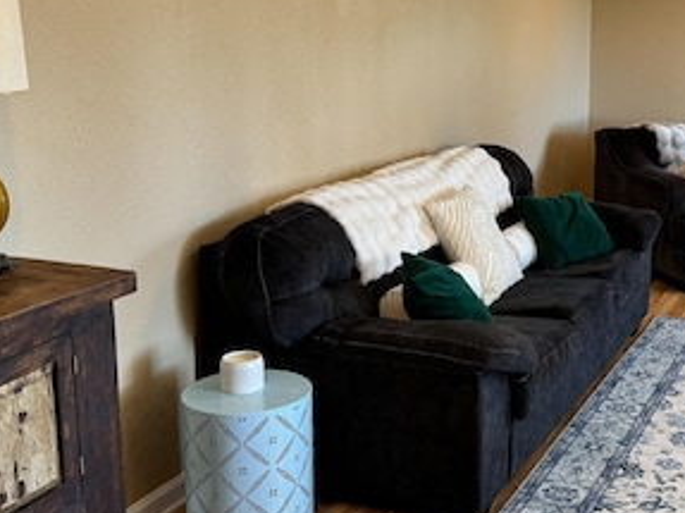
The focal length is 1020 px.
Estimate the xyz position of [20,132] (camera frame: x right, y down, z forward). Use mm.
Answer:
(-816, -323, 2746)

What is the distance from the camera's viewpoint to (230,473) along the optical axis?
2896 mm

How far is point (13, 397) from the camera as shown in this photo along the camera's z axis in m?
2.17

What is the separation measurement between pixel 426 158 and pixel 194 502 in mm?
2027

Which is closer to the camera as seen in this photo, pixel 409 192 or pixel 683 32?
pixel 409 192

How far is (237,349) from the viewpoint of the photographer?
3.39 meters

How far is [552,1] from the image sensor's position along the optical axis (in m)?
6.19

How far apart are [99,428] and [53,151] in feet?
2.72

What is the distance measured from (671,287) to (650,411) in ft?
6.16

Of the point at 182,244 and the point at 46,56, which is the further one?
the point at 182,244

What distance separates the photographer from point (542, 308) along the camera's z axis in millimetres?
3782

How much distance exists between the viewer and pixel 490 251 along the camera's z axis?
13.1 feet

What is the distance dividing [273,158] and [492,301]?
3.27 feet

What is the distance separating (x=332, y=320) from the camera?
3344mm

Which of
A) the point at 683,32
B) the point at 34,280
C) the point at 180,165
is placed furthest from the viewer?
the point at 683,32

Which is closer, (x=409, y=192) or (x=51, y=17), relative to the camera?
(x=51, y=17)

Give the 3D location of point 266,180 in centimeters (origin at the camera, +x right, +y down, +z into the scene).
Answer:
(-26, -27, 368)

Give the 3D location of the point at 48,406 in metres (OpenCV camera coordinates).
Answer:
(-0.60, 0.31, 2.27)

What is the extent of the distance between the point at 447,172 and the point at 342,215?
0.89m

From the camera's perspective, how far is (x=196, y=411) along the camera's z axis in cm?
291

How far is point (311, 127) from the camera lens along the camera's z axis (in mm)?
3902

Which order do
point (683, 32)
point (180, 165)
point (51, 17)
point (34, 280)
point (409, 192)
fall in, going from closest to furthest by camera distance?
point (34, 280)
point (51, 17)
point (180, 165)
point (409, 192)
point (683, 32)

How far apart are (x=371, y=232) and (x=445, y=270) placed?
357 mm
